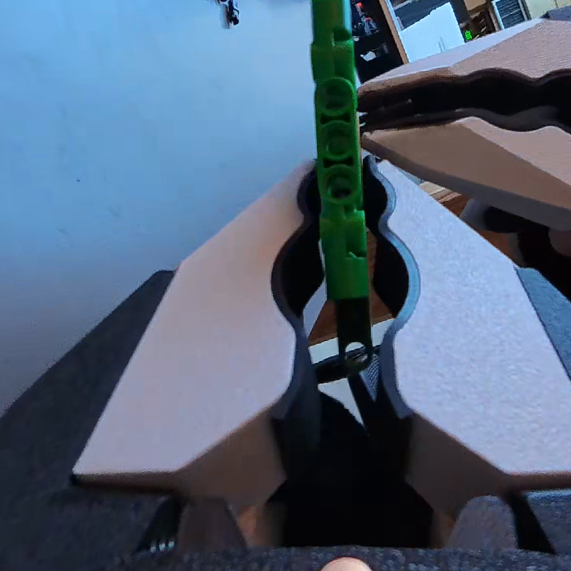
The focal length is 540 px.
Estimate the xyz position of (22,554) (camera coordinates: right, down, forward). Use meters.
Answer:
(-0.026, 0.027, 0.064)

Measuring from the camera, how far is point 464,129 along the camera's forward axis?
0.124m

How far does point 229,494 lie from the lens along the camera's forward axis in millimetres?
71

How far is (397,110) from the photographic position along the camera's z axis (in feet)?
0.453

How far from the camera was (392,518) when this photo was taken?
0.200m

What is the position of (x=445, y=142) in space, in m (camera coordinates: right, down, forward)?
(0.041, -0.036, 0.126)

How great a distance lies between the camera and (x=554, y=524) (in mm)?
59

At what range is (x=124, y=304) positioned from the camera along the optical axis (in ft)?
0.313

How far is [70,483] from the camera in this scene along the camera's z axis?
0.229 feet

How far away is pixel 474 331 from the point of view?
82 millimetres

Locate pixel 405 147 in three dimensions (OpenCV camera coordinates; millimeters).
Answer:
(31, -35, 128)

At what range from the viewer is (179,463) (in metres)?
0.070
